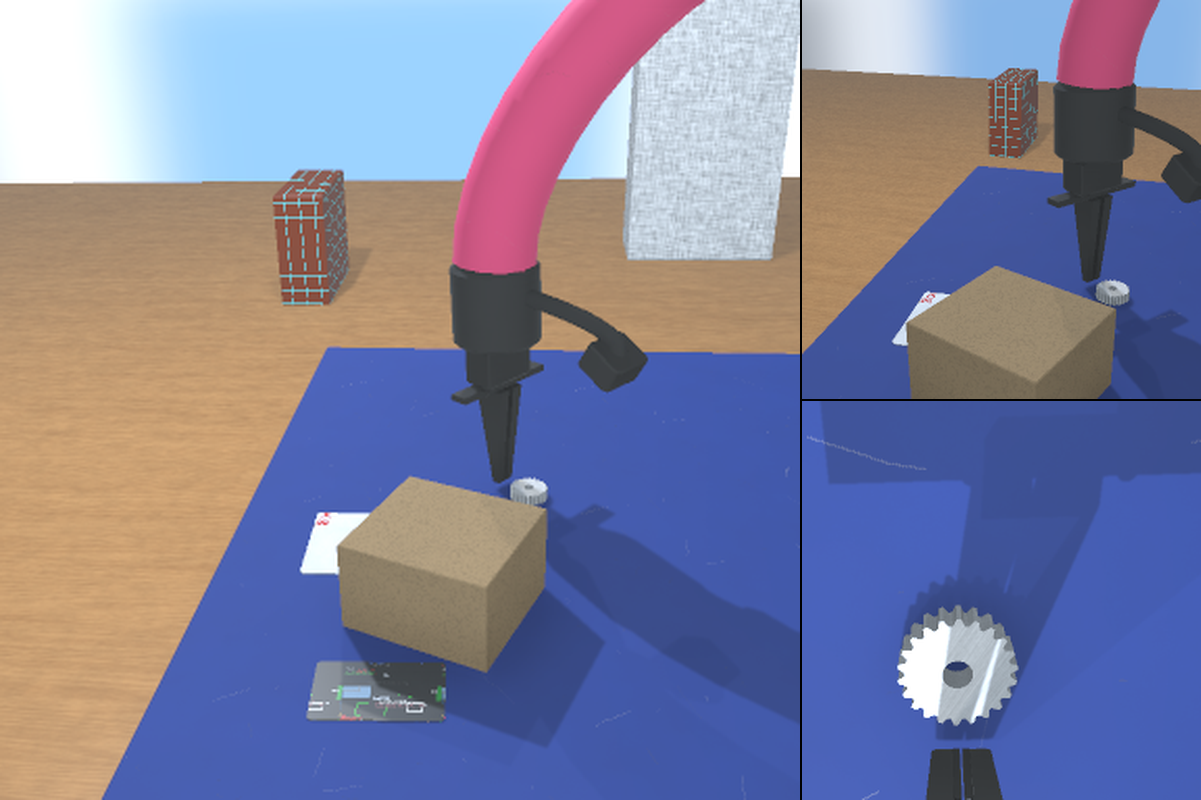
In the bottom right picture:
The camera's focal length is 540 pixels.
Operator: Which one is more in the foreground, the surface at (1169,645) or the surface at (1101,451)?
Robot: the surface at (1101,451)
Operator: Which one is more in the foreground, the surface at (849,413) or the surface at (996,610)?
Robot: the surface at (849,413)
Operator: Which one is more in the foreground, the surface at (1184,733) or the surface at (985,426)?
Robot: the surface at (985,426)
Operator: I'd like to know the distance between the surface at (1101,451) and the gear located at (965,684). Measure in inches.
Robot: 2.5 inches
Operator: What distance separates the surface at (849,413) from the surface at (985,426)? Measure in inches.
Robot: 1.2 inches
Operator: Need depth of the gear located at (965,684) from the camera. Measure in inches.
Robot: 5.6 inches
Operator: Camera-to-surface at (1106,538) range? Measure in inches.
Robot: 5.6 inches
